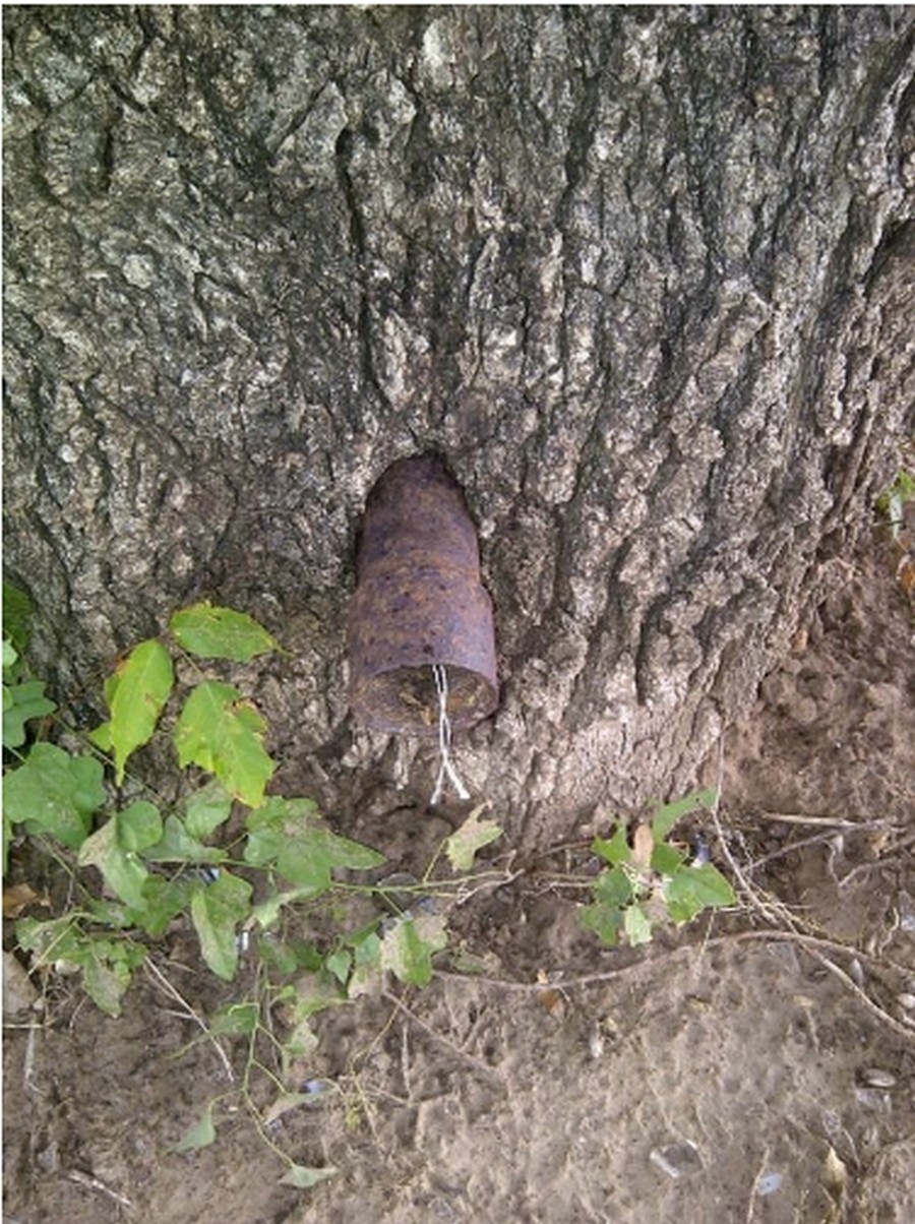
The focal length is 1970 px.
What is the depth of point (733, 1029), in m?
1.048
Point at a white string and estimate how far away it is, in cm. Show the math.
Location: (444, 741)
Opposite edges: (434, 805), (439, 664)
Apparent size = √((439 - 434)² + (805 - 664)²) = 141 px
Actual size ≈ 6.4 cm
Depth = focal length × actual size / apparent size = 1970 × 6.4 / 141 = 89.4 cm
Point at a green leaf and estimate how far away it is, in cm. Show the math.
Location: (137, 699)
Opposite edges: (118, 784), (156, 639)
Apparent size = √((156 - 118)² + (784 - 639)²) = 150 px
Actual size ≈ 6.8 cm
Depth = focal length × actual size / apparent size = 1970 × 6.8 / 150 = 89.3 cm
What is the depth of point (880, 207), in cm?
83.9
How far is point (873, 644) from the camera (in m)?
1.177
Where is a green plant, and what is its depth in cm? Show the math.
Location: (652, 879)
Opposite edges: (596, 933), (716, 798)
Apparent size = √((716 - 596)² + (933 - 798)²) = 181 px
Actual size ≈ 9.2 cm
Depth = focal length × actual size / apparent size = 1970 × 9.2 / 181 = 100.1 cm
